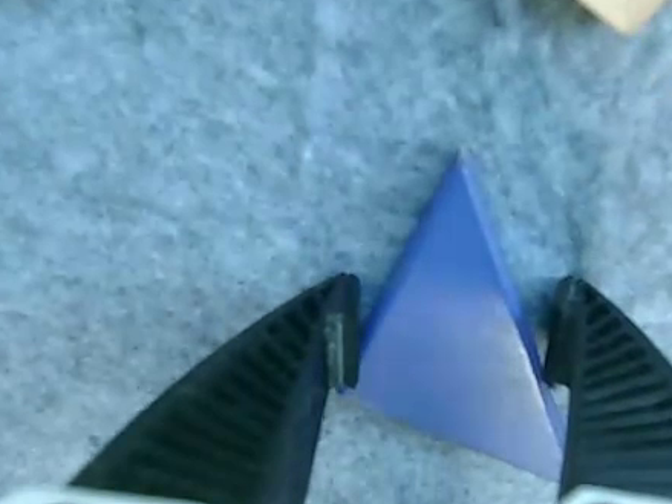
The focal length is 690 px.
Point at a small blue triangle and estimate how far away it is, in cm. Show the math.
Pixel: (450, 363)
Endpoints: (360, 375), (522, 313)
Apparent size = sqrt((522 - 360)**2 + (375 - 313)**2) = 173 px
Actual size ~ 2.9 cm
Depth = focal length * actual size / apparent size = 690 * 2.9 / 173 = 11.6 cm
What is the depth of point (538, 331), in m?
0.117
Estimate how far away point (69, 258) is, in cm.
11.8
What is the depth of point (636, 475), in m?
0.080
